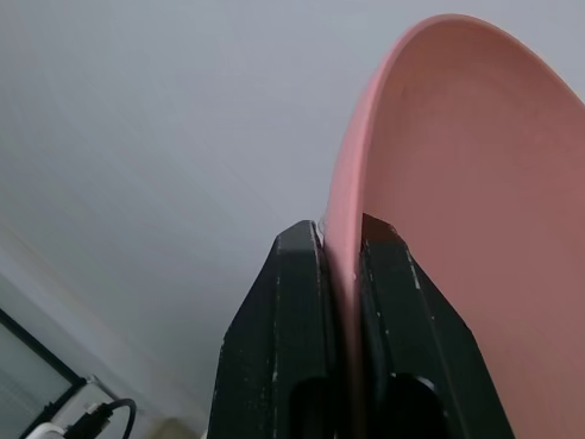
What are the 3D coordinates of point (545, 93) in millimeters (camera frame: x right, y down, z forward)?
(105, -52, 191)

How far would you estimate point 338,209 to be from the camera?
83 mm

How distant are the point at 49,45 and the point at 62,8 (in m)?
0.09

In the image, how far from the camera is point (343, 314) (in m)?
0.07

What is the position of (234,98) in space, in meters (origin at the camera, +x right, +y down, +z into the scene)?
(-0.097, -0.207, 0.786)

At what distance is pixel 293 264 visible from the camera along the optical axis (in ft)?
0.24

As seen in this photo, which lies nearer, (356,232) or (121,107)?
(356,232)

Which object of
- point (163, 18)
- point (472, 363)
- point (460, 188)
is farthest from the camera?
point (163, 18)

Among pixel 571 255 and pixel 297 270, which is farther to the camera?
pixel 571 255

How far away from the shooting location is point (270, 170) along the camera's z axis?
33.33 inches

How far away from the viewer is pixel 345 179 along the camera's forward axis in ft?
0.28

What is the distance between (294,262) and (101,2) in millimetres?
866

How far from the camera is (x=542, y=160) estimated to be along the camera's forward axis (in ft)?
0.65

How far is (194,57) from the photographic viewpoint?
77.5 cm

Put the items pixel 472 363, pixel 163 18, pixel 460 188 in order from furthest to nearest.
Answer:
pixel 163 18 > pixel 460 188 > pixel 472 363

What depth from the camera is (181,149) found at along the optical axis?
89.5 centimetres

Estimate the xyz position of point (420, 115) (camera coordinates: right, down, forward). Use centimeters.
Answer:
(4.0, -3.2, 14.3)

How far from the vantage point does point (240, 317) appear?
0.07 meters

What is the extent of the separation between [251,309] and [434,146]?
0.10 m

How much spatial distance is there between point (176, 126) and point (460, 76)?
0.77m

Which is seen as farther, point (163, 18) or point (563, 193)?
point (163, 18)

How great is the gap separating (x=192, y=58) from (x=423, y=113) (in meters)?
0.71
